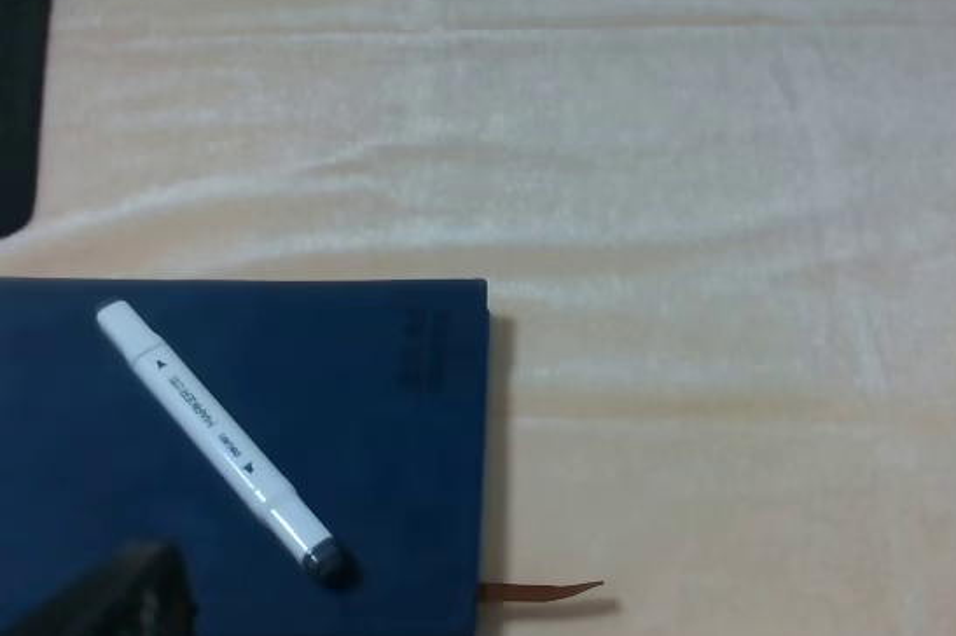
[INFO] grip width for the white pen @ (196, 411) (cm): 1.5
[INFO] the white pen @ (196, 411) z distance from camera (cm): 38.9
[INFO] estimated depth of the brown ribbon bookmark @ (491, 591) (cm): 37.2
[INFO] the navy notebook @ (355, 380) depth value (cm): 41.6
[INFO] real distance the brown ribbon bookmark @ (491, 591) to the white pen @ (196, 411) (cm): 12.6
